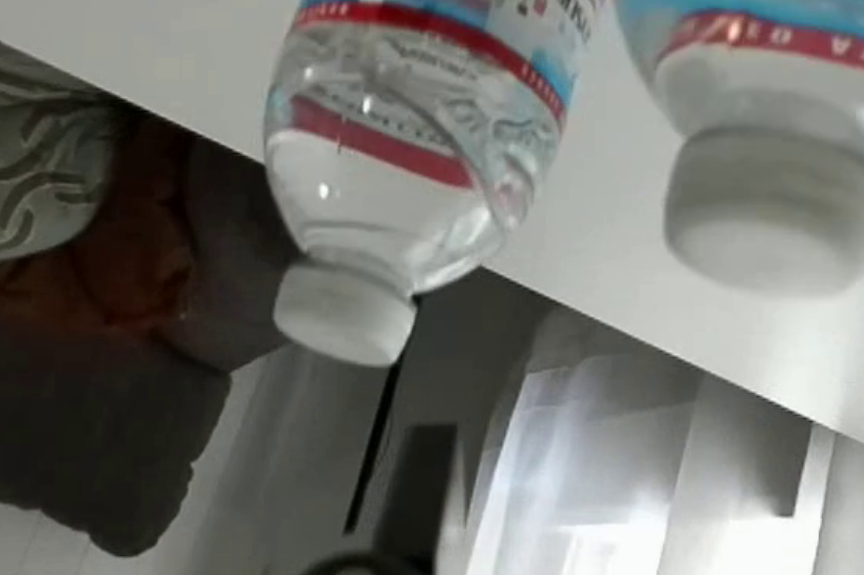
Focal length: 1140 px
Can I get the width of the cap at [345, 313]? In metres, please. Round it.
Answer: Just about 0.02 m.
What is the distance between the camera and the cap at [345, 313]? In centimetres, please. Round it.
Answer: The depth is 24 cm.
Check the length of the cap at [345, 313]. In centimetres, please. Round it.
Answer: Roughly 3 cm.
